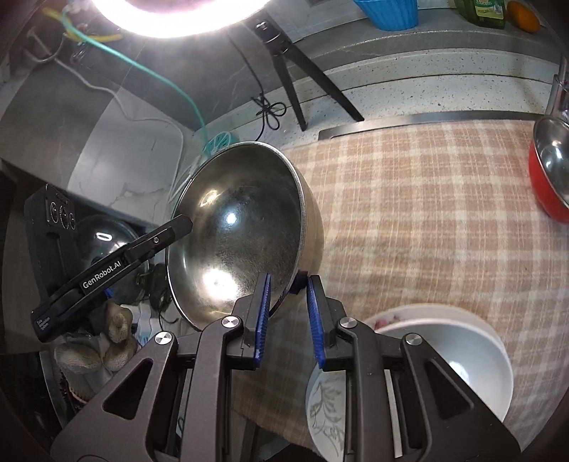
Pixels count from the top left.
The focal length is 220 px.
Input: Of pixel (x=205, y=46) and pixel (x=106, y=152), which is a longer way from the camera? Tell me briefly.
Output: Out of pixel (x=205, y=46) and pixel (x=106, y=152), the one further from the camera is pixel (x=106, y=152).
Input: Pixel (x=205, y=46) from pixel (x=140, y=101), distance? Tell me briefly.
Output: The estimated distance from pixel (x=140, y=101) to pixel (x=205, y=46) is 27.3 centimeters.
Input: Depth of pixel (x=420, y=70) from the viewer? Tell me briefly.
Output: Pixel (x=420, y=70) lies at roughly 24.4 centimeters from the camera.
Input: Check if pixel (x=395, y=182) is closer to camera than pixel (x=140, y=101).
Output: Yes.
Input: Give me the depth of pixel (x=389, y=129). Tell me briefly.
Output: The depth of pixel (x=389, y=129) is 24.5 centimeters.
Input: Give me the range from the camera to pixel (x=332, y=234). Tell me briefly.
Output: The range from the camera to pixel (x=332, y=234) is 24.4 centimeters.
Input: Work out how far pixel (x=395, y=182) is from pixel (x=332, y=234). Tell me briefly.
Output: The Euclidean distance from pixel (x=395, y=182) to pixel (x=332, y=234) measures 9.3 centimeters.
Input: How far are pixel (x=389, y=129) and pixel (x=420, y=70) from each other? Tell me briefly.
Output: Taking depth into account, pixel (x=389, y=129) and pixel (x=420, y=70) are 15.9 centimeters apart.
